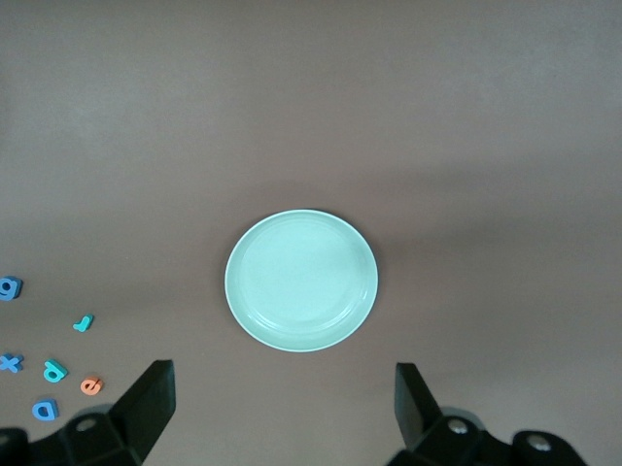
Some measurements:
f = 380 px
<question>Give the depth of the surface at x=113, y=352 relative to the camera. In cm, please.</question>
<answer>52.7 cm</answer>
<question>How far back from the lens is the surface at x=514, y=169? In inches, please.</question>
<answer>19.0 in</answer>
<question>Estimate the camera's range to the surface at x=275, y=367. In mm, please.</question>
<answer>546 mm</answer>
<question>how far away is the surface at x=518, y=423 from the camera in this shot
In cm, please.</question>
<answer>59.4 cm</answer>
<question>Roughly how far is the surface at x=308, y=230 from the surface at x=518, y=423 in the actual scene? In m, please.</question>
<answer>0.466 m</answer>
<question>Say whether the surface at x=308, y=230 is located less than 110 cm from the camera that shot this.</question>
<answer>yes</answer>
